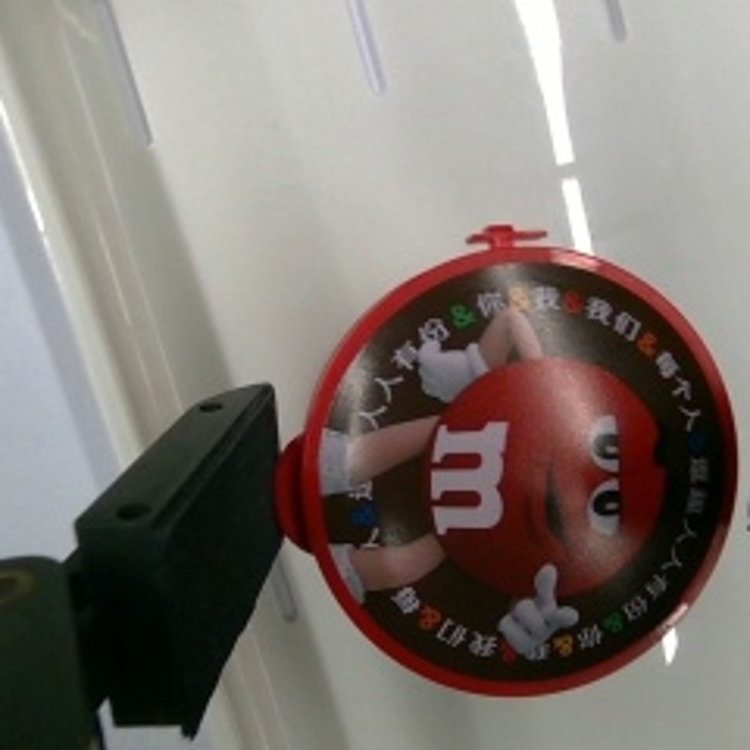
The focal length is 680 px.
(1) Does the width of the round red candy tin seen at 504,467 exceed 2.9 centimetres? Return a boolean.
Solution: True
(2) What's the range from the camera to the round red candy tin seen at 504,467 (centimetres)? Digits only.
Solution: 7.9
